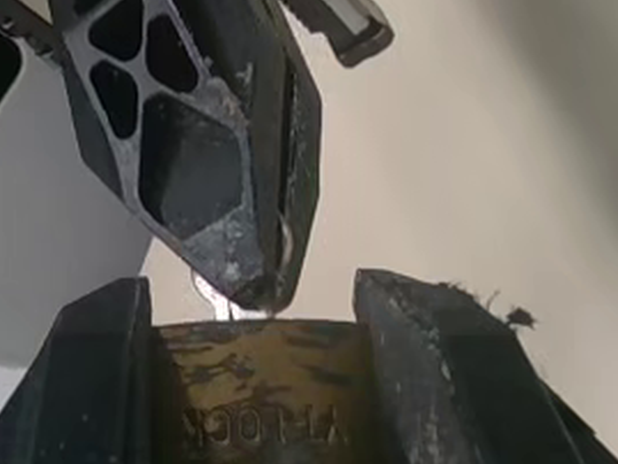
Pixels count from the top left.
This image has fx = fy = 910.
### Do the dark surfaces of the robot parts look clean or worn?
They look worn, with pale scuffs and scratches.

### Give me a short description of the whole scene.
Two dark jaws at the bottom of the view have a brass-coloured lock with raised lettering between them. Another dark robot part with cut-out openings points down towards the lock from above, with a shiny silvery piece near its tip. The background is a plain, pale surface.

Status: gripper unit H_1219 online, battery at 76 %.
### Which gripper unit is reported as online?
The gripper unit reported as online is H_1219.

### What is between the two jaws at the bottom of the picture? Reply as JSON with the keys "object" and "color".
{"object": "padlock", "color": "brass"}

### The brass padlock at (276,437) — depth, in millimeters? Return JSON.
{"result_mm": 91}

### What is the Euclidean distance between point (104,380) and the brass padlock at (276,437), in millimeters? Return JSON.
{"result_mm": 22}

### What's the z-distance of point (237,364) from the camera, in millimeters? Return JSON.
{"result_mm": 93}

